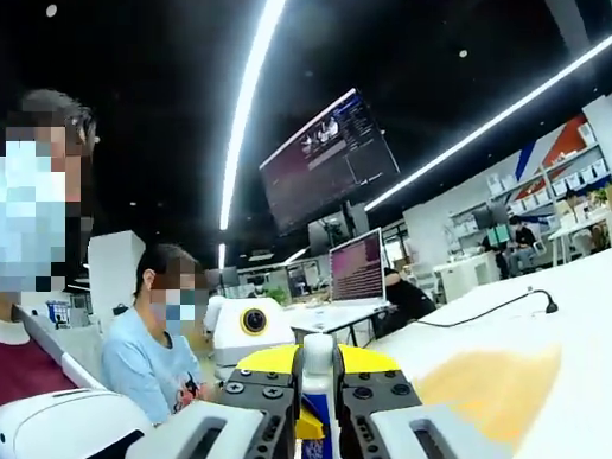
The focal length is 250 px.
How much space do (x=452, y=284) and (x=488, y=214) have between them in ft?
4.57

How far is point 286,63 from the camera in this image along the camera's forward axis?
206.1 cm

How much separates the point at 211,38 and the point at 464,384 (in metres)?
2.46

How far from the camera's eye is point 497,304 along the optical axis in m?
0.63

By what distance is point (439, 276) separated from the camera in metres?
3.39

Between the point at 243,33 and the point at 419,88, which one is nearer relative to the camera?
the point at 243,33

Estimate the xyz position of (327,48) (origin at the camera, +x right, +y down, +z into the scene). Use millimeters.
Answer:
(185, -1748, 1943)

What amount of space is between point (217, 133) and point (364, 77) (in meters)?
1.78

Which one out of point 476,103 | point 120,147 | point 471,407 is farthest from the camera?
point 476,103

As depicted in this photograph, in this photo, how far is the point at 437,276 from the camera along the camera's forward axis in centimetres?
342.5

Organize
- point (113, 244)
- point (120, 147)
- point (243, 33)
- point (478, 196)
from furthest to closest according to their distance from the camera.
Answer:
1. point (478, 196)
2. point (113, 244)
3. point (120, 147)
4. point (243, 33)

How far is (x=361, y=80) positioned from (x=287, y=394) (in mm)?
2928

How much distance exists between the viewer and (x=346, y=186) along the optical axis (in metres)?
0.85

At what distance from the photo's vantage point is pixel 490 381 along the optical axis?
0.727ft

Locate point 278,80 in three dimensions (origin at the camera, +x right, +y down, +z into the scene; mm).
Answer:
(-304, -1538, 2243)

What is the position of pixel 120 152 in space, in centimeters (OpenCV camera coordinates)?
(-233.3, -96.6, 239.4)

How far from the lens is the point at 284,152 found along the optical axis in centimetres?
105.5

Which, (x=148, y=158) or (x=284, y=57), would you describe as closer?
(x=284, y=57)

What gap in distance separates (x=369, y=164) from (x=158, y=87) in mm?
2258

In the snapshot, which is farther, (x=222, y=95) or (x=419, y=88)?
(x=419, y=88)

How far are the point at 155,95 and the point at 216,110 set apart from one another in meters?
0.70

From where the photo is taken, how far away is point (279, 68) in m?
2.10

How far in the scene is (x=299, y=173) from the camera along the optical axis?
100.0 cm
